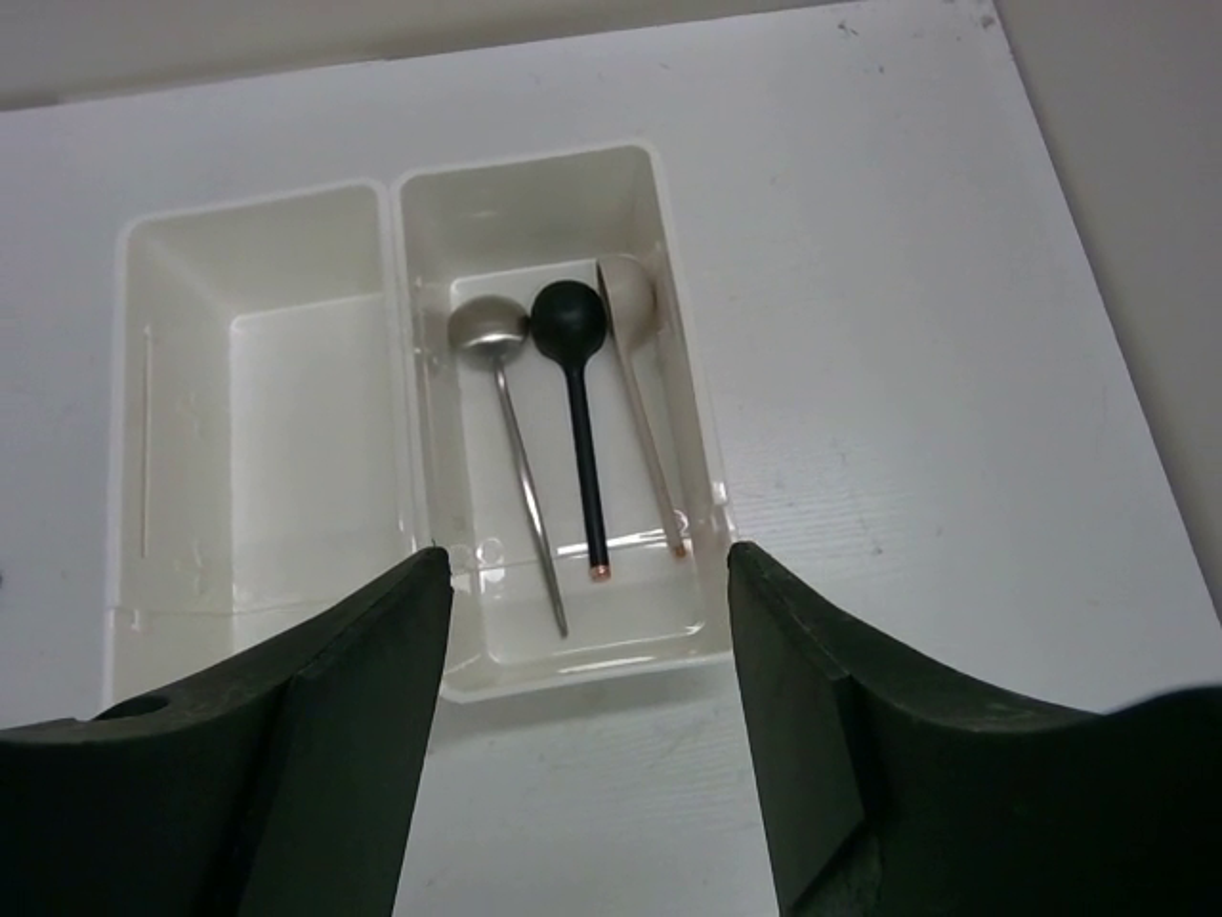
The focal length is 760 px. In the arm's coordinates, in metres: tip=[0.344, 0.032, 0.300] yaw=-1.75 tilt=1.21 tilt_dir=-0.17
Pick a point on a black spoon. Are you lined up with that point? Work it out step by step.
Black spoon: at (566, 314)
Going straight down, the gripper lands at: (616, 665)
Error right in the image: about -0.026 m
Error up in the image: about 0.192 m
Image right, in the arm's axes = (cos(yaw), sin(yaw)) = (cos(-1.75), sin(-1.75)) = (-0.178, -0.984)
Image up, in the arm's axes = (-sin(yaw), cos(yaw)) = (0.984, -0.178)
Move = error right * image right + error up * image up = -0.026 * (-0.178, -0.984) + 0.192 * (0.984, -0.178) = (0.194, -0.009) m
Target = tip + move = (0.344, 0.032) + (0.194, -0.009) = (0.538, 0.023) m
Distance to move = sqrt(0.194^2 + (-0.009)^2) = 0.194 m
Lined up (within 0.02 m)? 0.194 >= 0.02, so no
